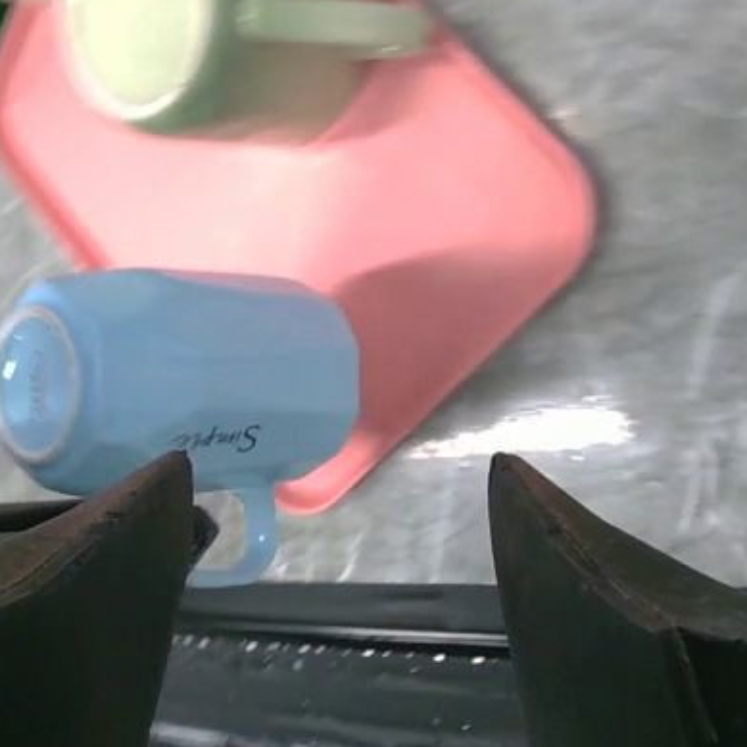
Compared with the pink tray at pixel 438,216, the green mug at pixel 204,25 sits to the left in the photo.
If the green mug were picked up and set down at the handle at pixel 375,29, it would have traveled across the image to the right.
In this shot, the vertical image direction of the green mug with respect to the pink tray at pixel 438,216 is up.
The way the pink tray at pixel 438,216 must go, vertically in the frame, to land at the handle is up.
